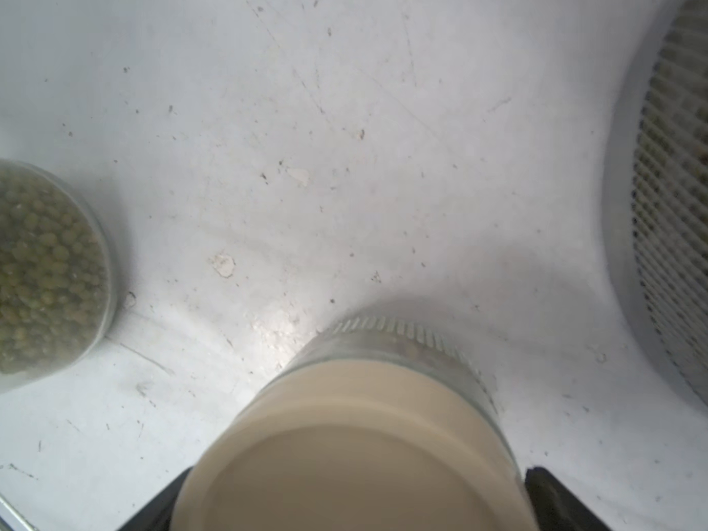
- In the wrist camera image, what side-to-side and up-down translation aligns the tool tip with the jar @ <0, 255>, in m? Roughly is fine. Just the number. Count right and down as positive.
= -0.12, -0.05
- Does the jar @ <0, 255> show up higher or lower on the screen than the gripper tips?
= higher
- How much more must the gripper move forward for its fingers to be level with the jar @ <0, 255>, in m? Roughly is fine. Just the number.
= 0.04
